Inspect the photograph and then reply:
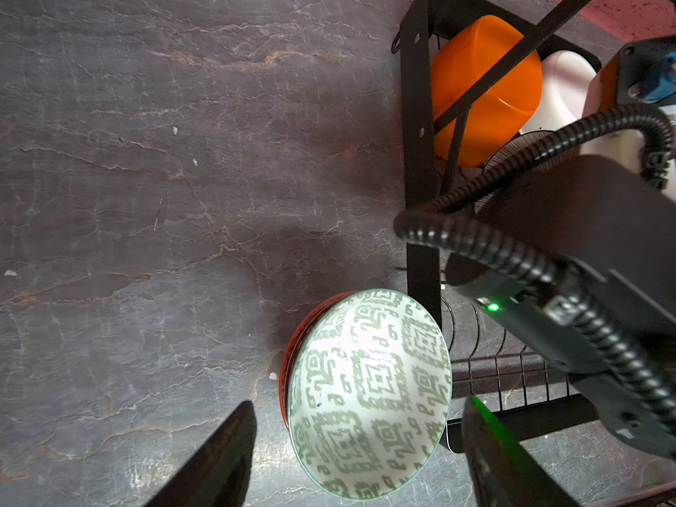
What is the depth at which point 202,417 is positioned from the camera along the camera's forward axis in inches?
8.90

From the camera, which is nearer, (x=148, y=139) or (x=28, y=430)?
(x=28, y=430)

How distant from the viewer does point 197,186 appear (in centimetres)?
24.8

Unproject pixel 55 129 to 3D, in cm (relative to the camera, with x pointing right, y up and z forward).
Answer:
(-20.6, 8.6, 22.6)

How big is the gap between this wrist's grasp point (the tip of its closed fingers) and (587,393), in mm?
96

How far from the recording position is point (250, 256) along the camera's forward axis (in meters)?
0.253

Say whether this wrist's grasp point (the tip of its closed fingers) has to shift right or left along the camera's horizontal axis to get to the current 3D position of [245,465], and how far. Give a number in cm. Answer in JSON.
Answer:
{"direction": "left", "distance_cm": 3.5}

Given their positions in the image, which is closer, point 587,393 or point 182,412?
point 587,393

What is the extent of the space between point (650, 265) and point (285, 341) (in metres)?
0.232

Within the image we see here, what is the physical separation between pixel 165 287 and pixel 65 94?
15.5 cm

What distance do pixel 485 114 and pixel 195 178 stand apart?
25.1cm

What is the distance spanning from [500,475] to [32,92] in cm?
34.6

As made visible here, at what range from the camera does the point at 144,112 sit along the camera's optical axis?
245mm

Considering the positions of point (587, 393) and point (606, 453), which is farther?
point (606, 453)

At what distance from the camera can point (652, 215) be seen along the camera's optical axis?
0.081 m

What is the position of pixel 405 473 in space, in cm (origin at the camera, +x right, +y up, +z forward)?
(4.4, -13.4, 18.2)

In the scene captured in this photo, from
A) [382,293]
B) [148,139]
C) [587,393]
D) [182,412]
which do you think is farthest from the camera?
[148,139]

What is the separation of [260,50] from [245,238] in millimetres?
176

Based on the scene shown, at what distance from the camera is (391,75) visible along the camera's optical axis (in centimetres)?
32.7

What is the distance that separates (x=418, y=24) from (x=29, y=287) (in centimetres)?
37.6

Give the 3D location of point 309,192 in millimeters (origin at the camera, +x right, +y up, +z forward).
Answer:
(-26, 55, 277)

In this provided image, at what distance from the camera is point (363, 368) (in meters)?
0.228

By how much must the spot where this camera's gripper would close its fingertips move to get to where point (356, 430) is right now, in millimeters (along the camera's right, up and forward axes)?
(7, -72, 114)

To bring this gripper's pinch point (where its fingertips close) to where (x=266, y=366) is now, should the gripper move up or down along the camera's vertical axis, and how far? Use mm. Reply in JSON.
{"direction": "down", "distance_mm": 39}

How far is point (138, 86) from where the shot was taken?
9.70 inches

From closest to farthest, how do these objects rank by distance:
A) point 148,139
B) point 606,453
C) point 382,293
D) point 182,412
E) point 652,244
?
1. point 652,244
2. point 382,293
3. point 182,412
4. point 148,139
5. point 606,453

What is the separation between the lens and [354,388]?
0.223 meters
